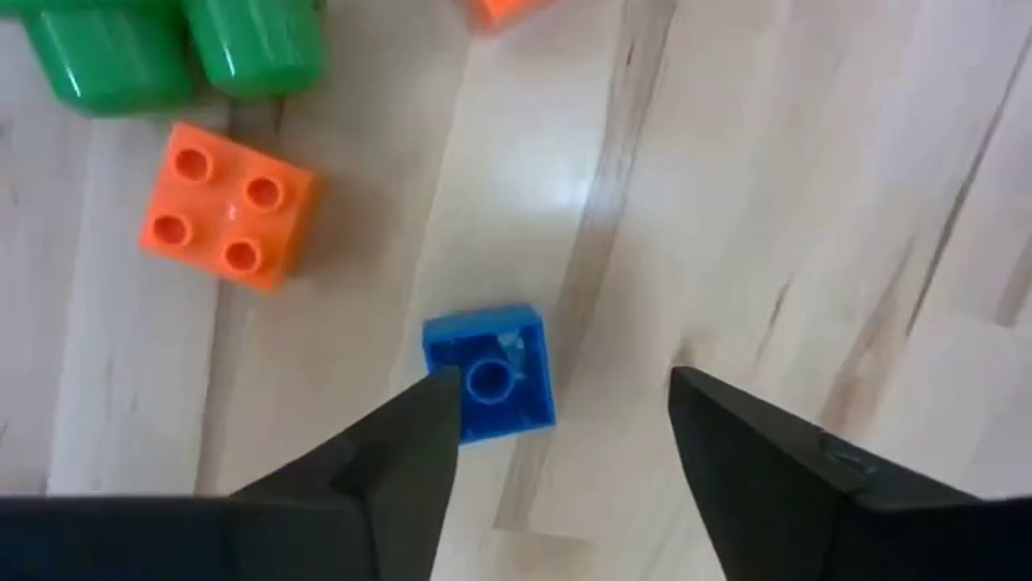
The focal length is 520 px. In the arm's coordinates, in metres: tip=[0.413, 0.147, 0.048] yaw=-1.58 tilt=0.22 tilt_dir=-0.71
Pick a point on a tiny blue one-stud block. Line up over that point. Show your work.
Tiny blue one-stud block: at (487, 375)
Spot straight below the gripper: (540, 343)
Gap right in the picture ≈ -0.014 m
Gap up in the picture ≈ -0.008 m
Picture right, in the arm's axes = (cos(yaw), sin(yaw)) = (cos(-1.58), sin(-1.58)) = (-0.009, -1.000)
Picture up, in the arm's axes = (-sin(yaw), cos(yaw)) = (1.000, -0.009)
Move = gap right * picture right + gap up * picture up = -0.014 * (-0.009, -1.000) + (-0.008) * (1.000, -0.009) = (-0.008, 0.014) m
New position = tip + move = (0.413, 0.147) + (-0.008, 0.014) = (0.405, 0.161) m
Distance to move = sqrt((-0.008)^2 + 0.014^2) = 0.016 m
Lined up before the move (within 0.02 m)? 0.016 < 0.02, so yes
